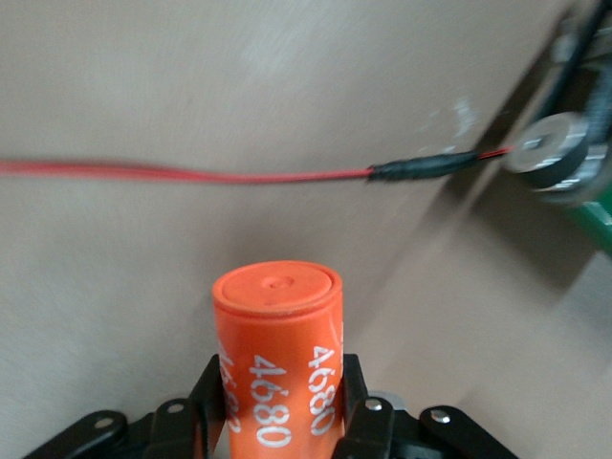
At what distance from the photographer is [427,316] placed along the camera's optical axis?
0.703 ft

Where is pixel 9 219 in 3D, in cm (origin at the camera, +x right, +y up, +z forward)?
(-12.9, 0.6, 15.8)

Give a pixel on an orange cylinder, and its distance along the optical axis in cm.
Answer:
(277, 363), 12.0 cm

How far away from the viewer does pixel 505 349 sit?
23.2 centimetres

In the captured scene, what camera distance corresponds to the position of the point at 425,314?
0.213 metres

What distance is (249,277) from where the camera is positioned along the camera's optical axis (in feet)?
0.475

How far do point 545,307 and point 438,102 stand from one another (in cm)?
14.7

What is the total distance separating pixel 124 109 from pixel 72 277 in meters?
0.080

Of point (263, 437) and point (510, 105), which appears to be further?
point (510, 105)

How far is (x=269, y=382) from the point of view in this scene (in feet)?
0.399

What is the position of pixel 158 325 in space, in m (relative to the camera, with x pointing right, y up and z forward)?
(-0.074, -0.045, 0.181)

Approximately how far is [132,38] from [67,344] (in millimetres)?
142

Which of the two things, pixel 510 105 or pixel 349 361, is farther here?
pixel 510 105

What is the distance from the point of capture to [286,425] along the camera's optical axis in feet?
0.409

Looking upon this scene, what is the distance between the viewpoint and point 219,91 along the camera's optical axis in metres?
0.167

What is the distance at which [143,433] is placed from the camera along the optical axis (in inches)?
4.28

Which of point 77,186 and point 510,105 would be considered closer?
point 77,186

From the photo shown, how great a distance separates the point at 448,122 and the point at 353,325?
120 millimetres
